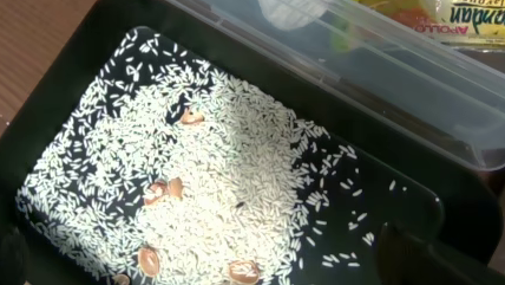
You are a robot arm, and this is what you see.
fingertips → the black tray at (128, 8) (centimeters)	21.2
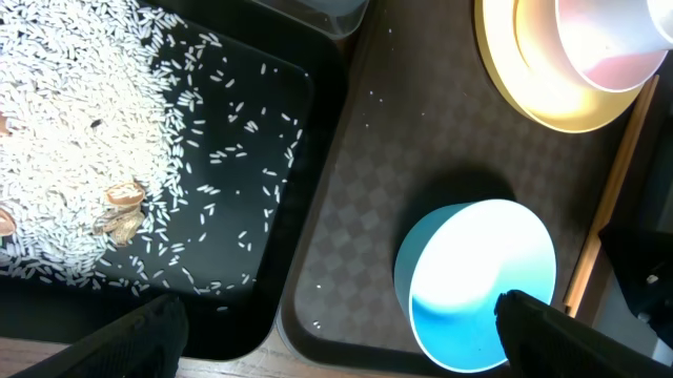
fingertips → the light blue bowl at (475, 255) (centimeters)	21.0
